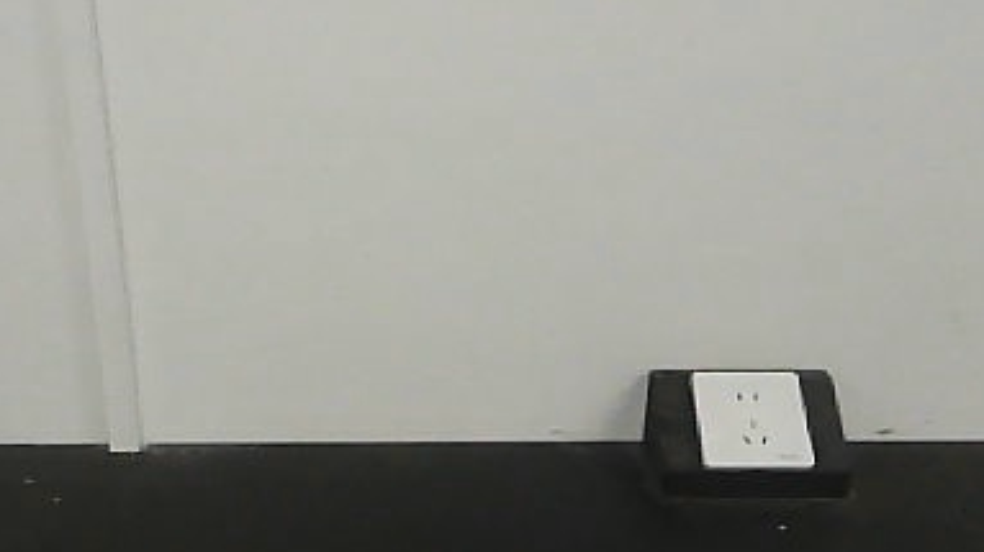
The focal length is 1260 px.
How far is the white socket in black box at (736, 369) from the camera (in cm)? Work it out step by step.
Edge pixels: (648, 370), (823, 368)
Real size ≈ 14.3 cm
Size in the image = √((823 - 648)² + (370 - 368)²) = 175 px
Depth = focal length × real size / size in the image = 1260 × 14.3 / 175 = 103.0 cm
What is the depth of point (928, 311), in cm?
103.0
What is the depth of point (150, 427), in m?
1.057
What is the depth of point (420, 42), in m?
0.932
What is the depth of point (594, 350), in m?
1.035
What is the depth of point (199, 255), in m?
0.998
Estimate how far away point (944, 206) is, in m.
0.995
